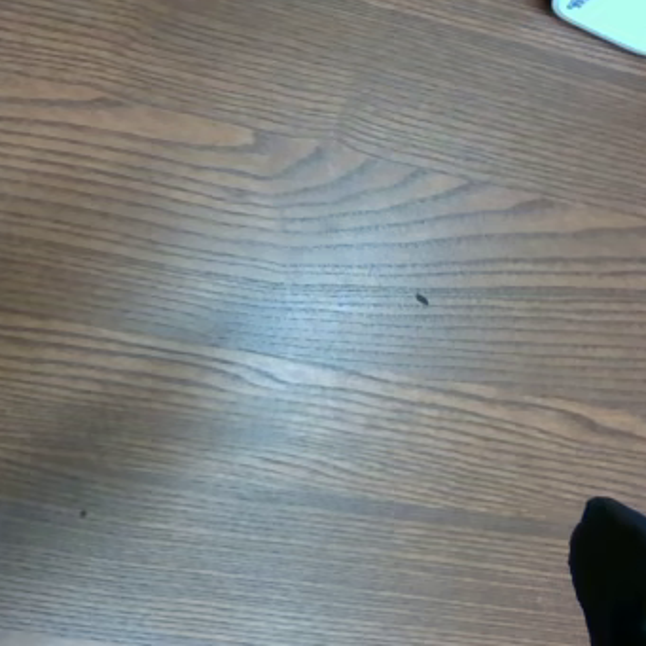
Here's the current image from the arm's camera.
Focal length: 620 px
Prompt: Does aligning the hand with the white barcode scanner involve moving right?
[A] No
[B] Yes
Response: [B] Yes

Prompt: Report the distance the white barcode scanner lies ahead of the fingertips along the gripper's heading.
[A] 31 cm
[B] 122 cm
[C] 62 cm
[D] 242 cm
Response: [A] 31 cm

Prompt: The white barcode scanner: does the gripper go up or down in its camera picture to point straight at it?
[A] down
[B] up
Response: [B] up

